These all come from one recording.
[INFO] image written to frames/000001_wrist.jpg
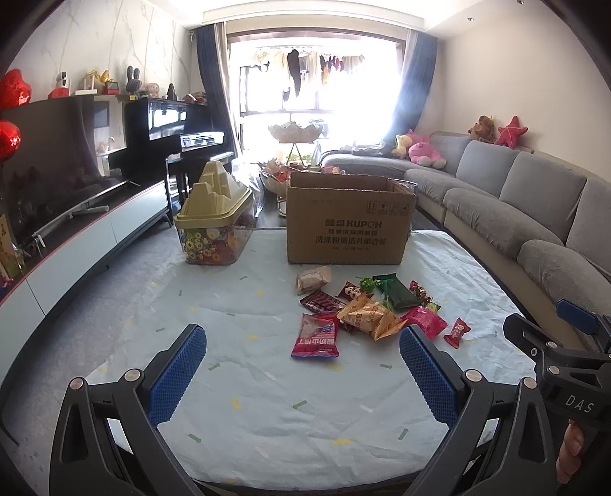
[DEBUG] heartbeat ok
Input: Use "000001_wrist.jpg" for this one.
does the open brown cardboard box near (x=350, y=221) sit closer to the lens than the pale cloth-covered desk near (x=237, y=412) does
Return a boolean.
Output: false
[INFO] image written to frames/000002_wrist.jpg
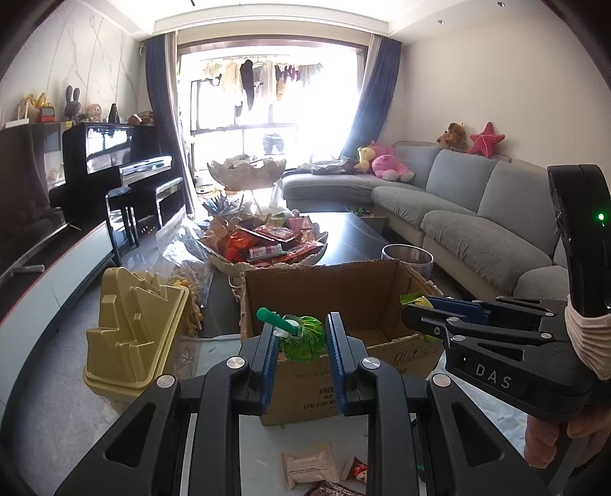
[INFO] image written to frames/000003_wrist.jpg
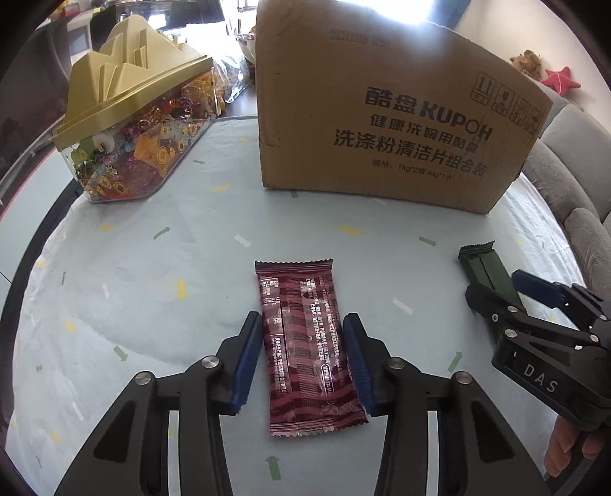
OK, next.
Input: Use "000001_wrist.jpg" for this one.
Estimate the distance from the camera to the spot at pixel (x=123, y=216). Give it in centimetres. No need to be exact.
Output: Around 107 cm.
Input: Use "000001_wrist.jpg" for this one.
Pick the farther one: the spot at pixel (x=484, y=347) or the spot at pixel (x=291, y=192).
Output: The spot at pixel (x=291, y=192) is further.
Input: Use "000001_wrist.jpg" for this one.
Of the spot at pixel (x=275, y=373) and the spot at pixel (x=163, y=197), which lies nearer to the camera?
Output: The spot at pixel (x=275, y=373) is in front.
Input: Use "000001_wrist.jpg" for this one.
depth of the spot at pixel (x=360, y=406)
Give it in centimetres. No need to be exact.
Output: It's about 21 cm away.
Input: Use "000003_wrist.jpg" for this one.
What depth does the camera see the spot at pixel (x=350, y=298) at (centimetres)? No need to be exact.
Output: I'd say 13 cm.
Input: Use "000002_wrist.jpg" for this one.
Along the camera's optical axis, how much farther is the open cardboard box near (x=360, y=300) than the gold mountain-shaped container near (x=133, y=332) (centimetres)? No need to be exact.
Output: Something like 15 cm.
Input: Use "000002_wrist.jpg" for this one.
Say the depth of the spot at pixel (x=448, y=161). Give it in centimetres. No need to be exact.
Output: Depth: 162 cm.
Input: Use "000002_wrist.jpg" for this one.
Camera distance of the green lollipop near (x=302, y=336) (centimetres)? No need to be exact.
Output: It's about 11 cm away.
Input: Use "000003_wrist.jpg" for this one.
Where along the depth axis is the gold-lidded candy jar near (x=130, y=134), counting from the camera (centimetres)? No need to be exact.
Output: I'd say 14 cm.
